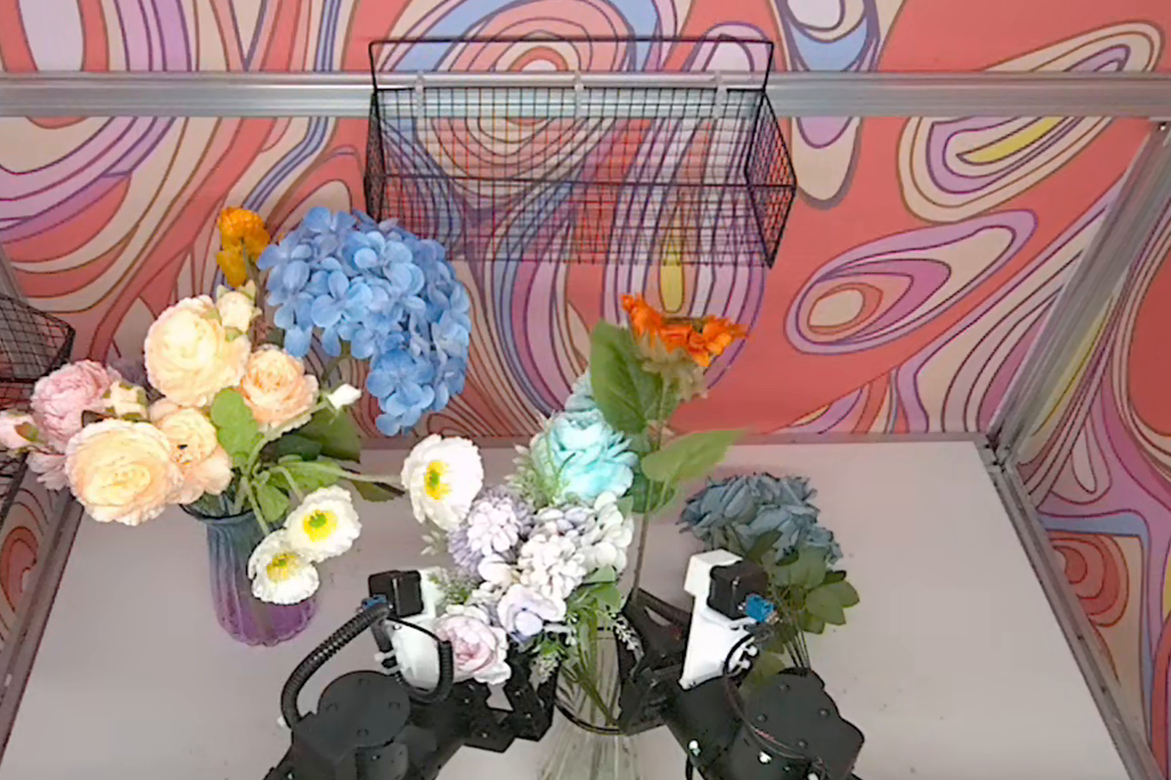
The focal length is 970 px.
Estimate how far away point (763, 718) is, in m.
0.584
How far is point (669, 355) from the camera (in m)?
0.668
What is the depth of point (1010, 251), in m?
1.098
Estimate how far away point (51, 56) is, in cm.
91.6
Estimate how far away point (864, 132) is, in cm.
99.7
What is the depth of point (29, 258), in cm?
106.7
